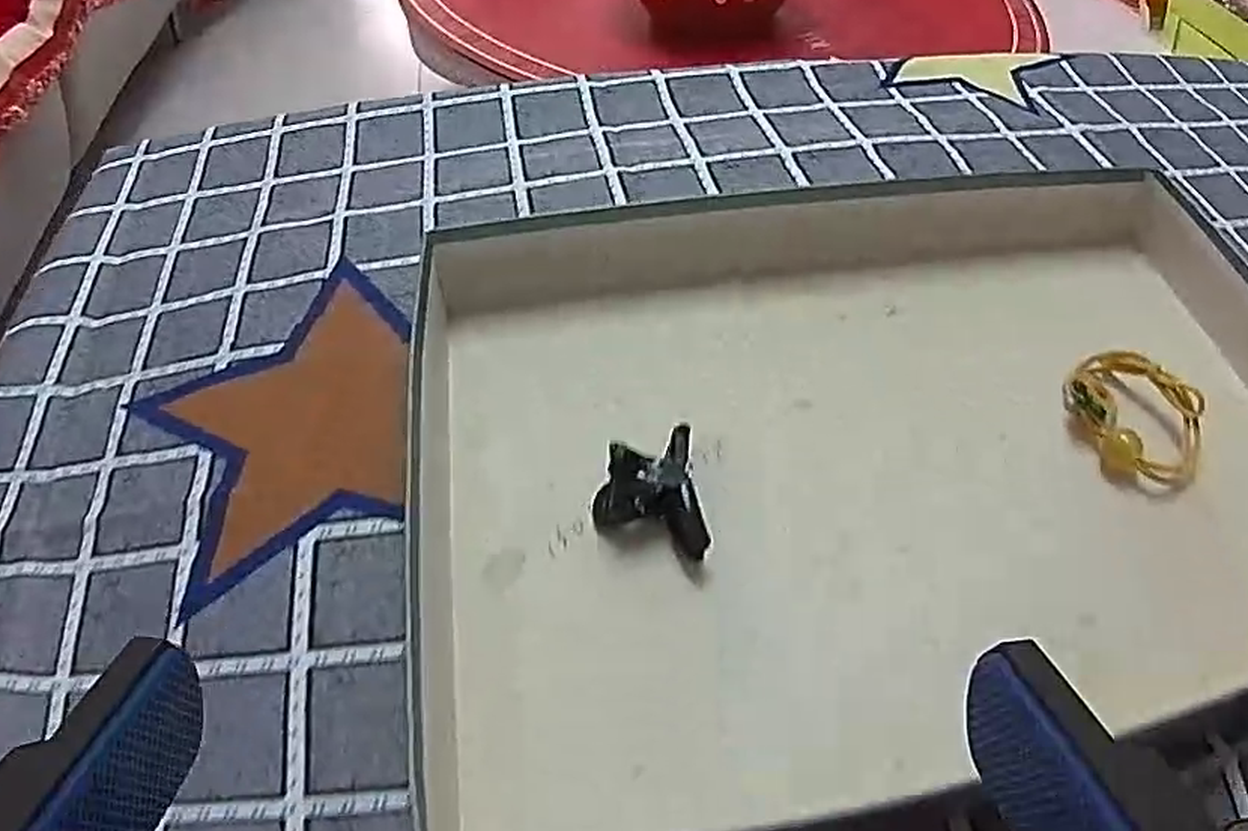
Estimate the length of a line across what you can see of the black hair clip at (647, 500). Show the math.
Physical size ≈ 2.9 cm
Edges: (593, 511), (695, 491)
Apparent size = √((695 - 593)² + (511 - 491)²) = 104 px
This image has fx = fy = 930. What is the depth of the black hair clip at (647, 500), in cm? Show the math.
Depth = focal length · physical size / apparent size = 930 · 2.9 / 104 = 25.9 cm
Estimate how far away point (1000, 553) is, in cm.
23.8
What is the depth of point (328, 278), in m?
0.354
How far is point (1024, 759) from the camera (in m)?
0.089
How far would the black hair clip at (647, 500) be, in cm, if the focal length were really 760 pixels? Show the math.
Depth = focal length · physical size / apparent size = 760 · 2.9 / 104 = 21.2 cm
